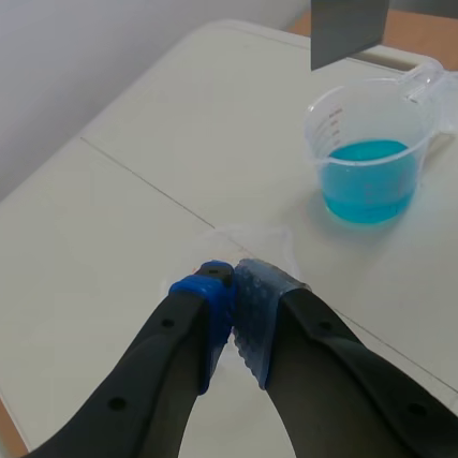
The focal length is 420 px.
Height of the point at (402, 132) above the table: 41 millimetres
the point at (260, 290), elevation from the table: 236 millimetres
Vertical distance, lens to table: 317 millimetres
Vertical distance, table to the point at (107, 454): 271 millimetres
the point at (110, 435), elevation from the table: 270 millimetres
